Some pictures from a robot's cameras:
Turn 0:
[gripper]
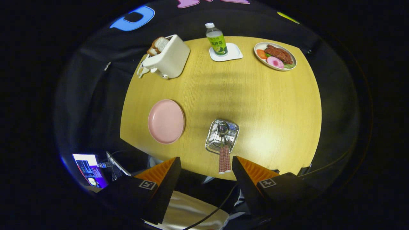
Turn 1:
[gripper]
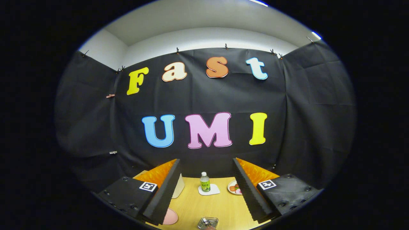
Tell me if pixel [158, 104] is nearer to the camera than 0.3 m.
No
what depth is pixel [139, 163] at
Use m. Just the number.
0.835
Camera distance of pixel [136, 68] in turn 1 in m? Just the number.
0.841
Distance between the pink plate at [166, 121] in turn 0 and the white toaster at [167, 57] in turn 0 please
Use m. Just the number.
0.309
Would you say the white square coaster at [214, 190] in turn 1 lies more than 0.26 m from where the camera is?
Yes
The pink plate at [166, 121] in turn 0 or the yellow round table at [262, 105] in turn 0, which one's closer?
yellow round table
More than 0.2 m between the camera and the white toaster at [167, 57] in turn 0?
Yes
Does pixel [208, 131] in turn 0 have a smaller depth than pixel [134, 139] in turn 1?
Yes
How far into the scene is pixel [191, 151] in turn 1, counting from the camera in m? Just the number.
0.801
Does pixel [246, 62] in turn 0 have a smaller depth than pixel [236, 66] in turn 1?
Yes
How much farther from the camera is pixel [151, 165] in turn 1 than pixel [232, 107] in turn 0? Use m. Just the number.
0.466
